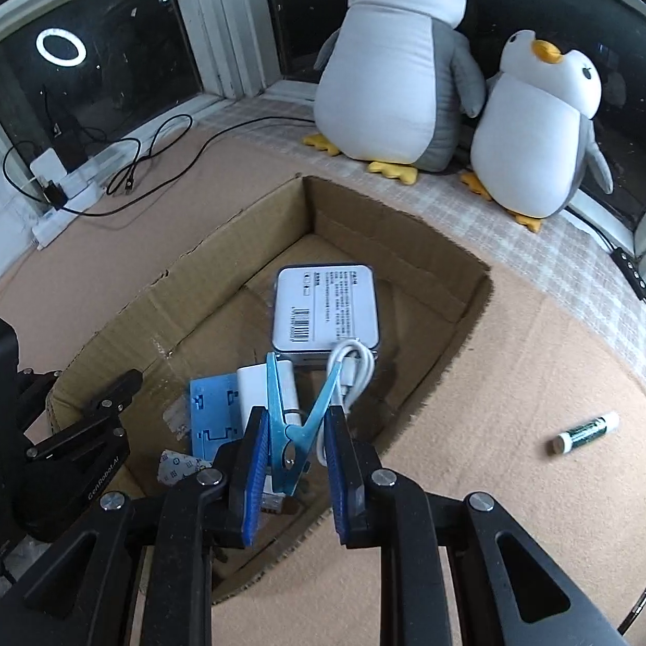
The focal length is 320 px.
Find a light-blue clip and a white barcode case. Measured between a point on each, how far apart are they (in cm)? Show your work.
Light-blue clip: pixel (295, 435), depth: about 11.9 cm
White barcode case: pixel (324, 306), depth: about 20.8 cm
Difference across the image: about 6.0 cm
Depth difference = 20.8 - 11.9 = 8.9 cm
Total distance = sqrt(difference across the image^2 + depth difference^2) = sqrt(6.0^2 + 8.9^2) = 10.7 cm
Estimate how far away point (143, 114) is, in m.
0.440
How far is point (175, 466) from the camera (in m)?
0.176
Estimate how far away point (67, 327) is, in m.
0.278
